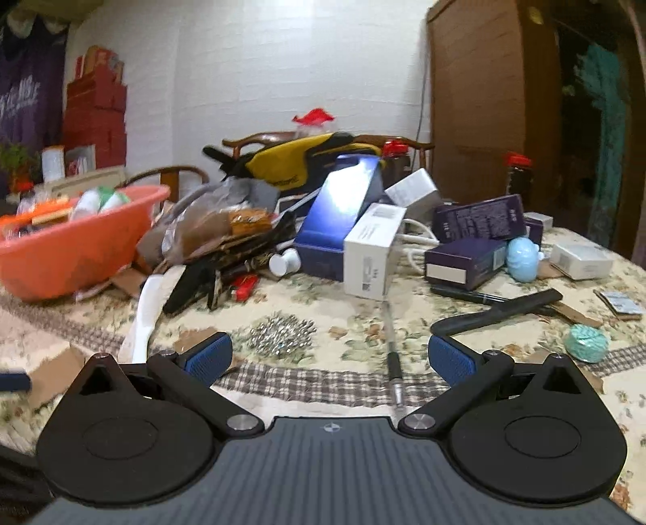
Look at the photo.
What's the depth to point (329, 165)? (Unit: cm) Roughly 42.9 centimeters
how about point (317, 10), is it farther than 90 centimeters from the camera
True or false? True
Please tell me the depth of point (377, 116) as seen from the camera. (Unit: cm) Roughly 147.8 centimeters
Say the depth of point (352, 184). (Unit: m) Roughly 0.367 meters
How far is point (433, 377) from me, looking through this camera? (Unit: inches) Roughly 7.9 inches
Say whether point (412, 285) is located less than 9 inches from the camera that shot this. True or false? False
